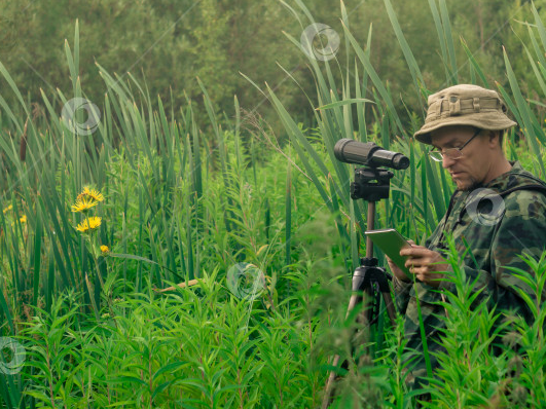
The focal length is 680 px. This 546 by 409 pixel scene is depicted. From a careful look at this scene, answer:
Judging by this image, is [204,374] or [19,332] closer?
[204,374]

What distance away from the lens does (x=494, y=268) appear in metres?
2.11

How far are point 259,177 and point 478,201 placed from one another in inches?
107

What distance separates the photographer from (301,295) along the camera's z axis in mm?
2264

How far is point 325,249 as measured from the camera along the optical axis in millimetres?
1072

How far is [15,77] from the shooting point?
16092mm

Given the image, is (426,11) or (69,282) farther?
(426,11)

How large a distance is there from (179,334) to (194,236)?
1391mm

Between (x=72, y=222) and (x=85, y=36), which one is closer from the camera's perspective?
(x=72, y=222)

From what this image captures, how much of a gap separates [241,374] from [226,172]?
1.86m

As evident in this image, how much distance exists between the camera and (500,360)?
4.35 ft

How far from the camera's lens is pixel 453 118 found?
2325 mm

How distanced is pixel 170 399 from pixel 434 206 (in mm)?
1216

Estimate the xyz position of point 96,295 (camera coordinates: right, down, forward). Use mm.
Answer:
(-830, 429, 3216)

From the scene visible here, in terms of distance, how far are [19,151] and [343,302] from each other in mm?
3243

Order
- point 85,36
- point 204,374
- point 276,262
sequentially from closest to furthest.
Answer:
1. point 204,374
2. point 276,262
3. point 85,36

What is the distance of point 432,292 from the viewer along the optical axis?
7.28ft

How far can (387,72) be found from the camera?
24808 millimetres

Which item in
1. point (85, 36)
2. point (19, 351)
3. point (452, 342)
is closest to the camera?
point (452, 342)

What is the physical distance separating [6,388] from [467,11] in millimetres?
29743

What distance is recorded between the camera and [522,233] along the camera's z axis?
208cm

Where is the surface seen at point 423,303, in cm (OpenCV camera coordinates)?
(50, 33, 223)

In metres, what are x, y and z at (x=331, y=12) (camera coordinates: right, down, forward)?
(2.20, -7.17, 25.37)
